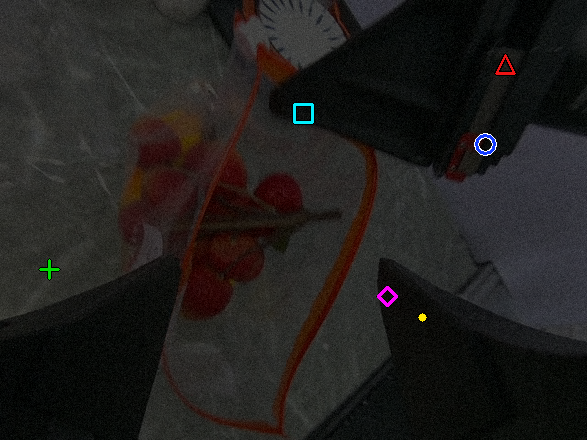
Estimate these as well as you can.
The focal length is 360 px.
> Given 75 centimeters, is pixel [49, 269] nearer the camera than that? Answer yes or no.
Yes.
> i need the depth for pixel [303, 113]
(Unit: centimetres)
16.8 centimeters.
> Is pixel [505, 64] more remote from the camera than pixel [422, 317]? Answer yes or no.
Yes.
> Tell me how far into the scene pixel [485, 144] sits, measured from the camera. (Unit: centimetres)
13.2 centimeters.
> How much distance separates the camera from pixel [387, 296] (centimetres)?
13.4 centimeters.
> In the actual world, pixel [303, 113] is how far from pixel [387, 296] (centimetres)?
9.1 centimeters.
